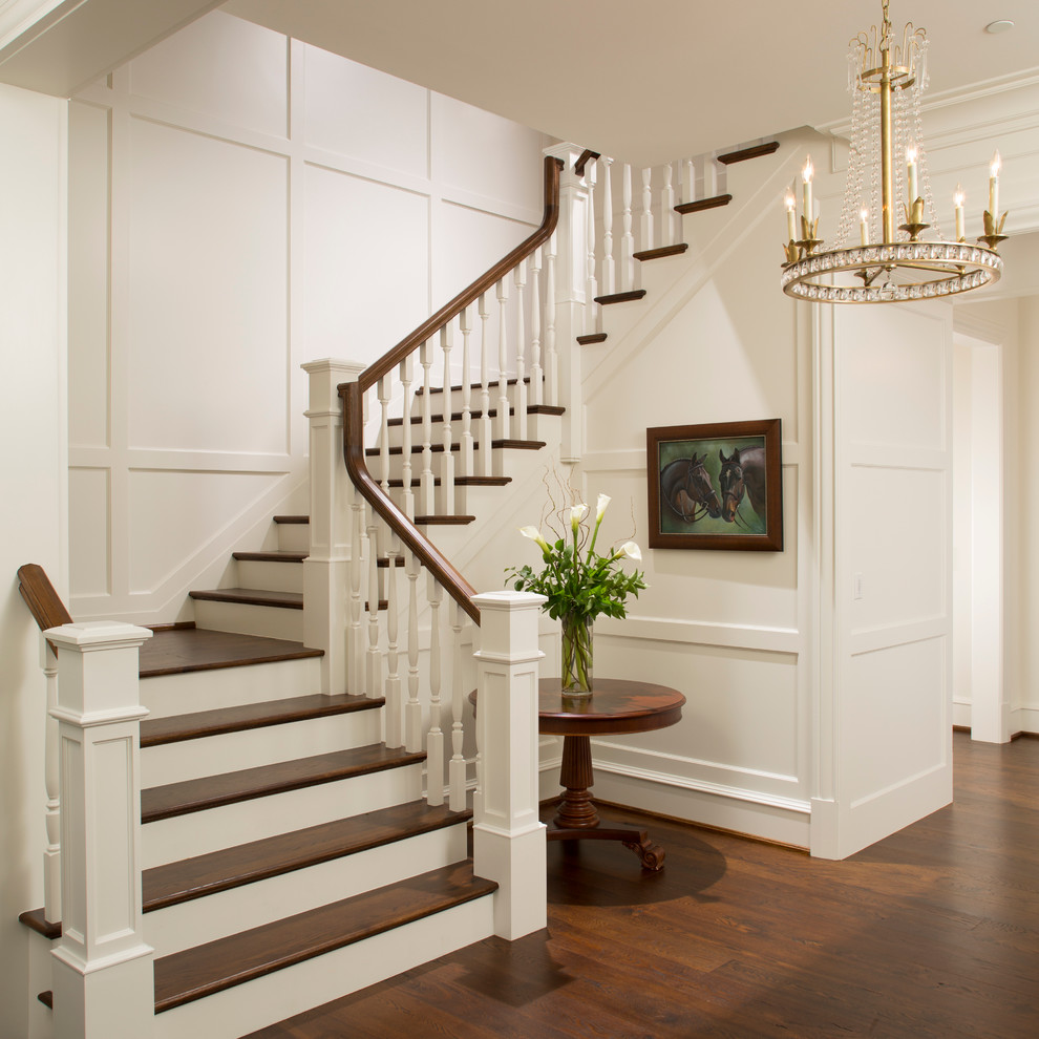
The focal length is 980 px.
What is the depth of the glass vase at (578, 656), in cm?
378.9
